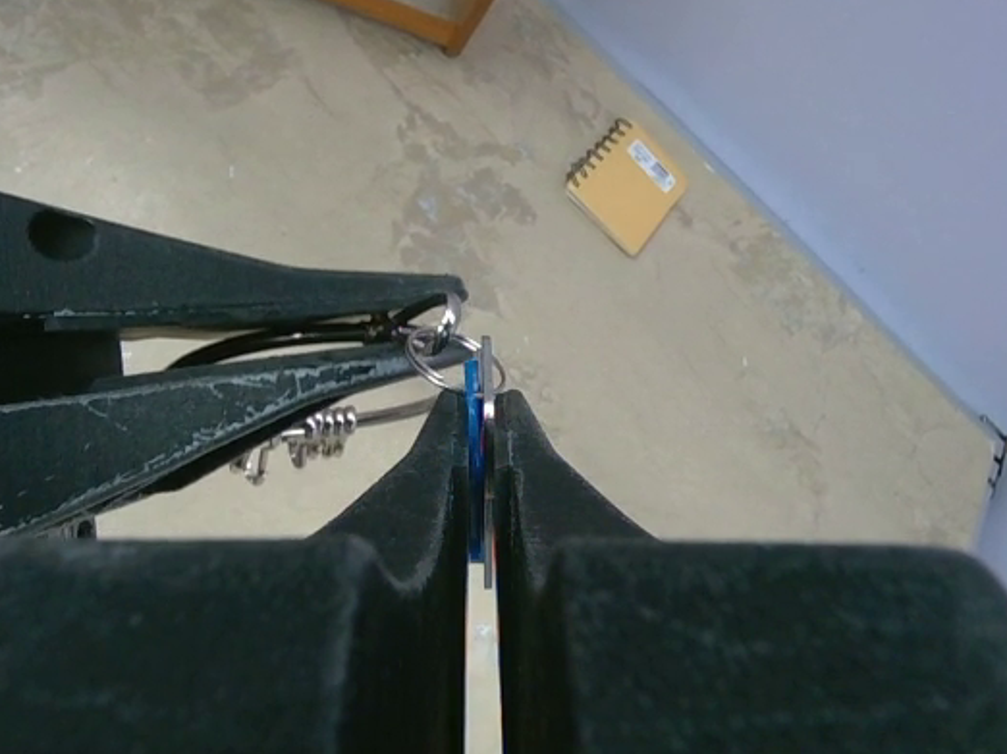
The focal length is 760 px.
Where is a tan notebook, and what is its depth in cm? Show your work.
Pixel: (624, 186)
Edges: (590, 148), (663, 221)
Size in pixels = √((663 - 590)² + (221 - 148)²) = 103 px
Actual size ≈ 8.6 cm
Depth = focal length × actual size / size in pixels = 760 × 8.6 / 103 = 63.5 cm
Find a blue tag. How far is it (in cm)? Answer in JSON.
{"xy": [473, 382], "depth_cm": 13.2}
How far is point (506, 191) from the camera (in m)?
0.59
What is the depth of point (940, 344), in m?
0.74
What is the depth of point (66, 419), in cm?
10.8
